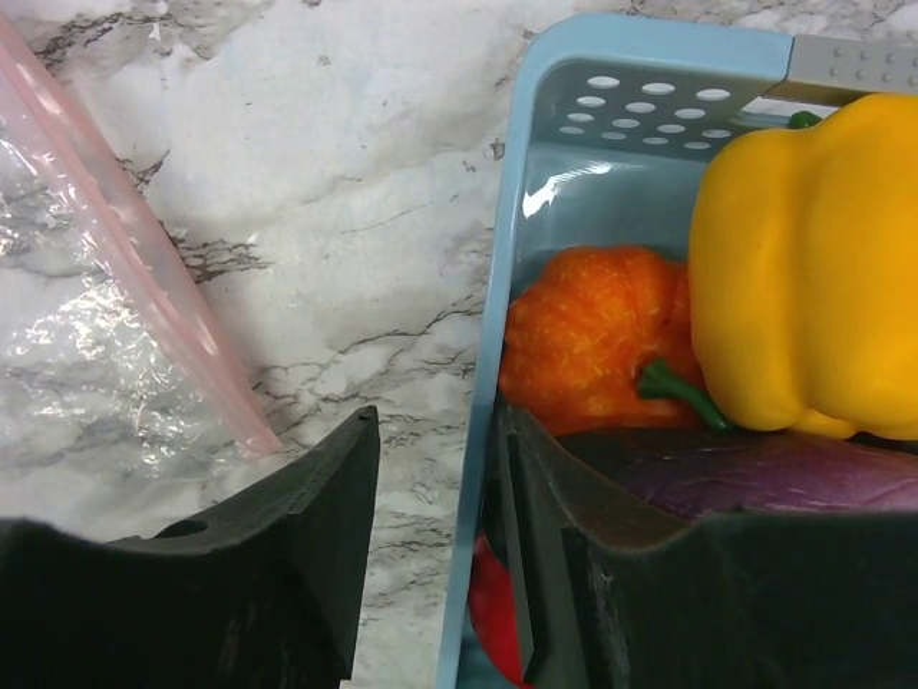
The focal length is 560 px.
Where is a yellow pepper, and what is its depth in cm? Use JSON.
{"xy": [805, 240], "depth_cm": 13.3}
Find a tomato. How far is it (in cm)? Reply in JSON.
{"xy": [492, 610], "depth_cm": 18.4}
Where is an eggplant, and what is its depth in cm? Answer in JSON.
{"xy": [690, 472], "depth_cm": 14.1}
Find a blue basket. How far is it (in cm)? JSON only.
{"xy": [626, 101], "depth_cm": 16.0}
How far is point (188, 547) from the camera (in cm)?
6.1
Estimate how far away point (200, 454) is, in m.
0.243
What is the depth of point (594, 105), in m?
0.167
